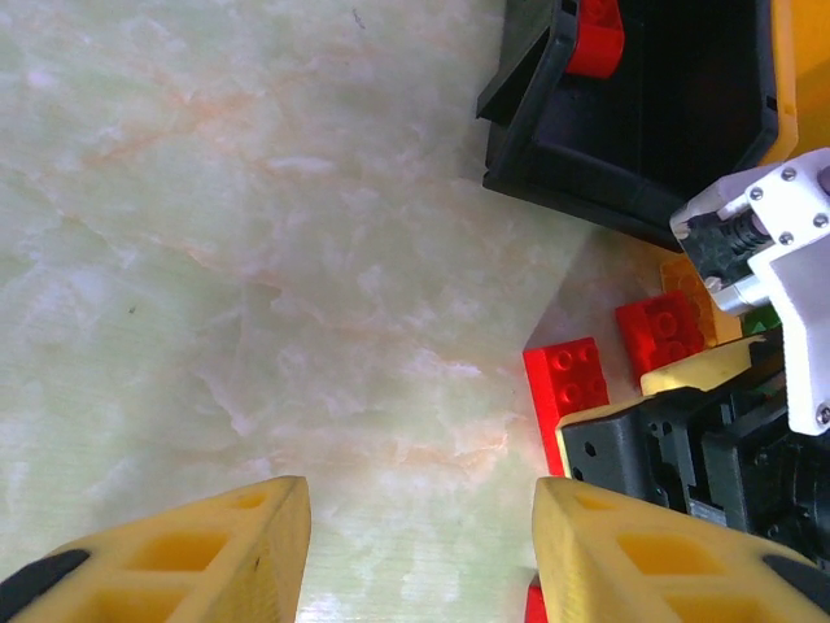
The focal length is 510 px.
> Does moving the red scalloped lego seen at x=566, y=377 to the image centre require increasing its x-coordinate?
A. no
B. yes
A.
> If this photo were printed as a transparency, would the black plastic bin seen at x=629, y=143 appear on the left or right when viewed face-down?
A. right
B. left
B.
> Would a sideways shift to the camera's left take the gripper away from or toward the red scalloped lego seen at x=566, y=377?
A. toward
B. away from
B.
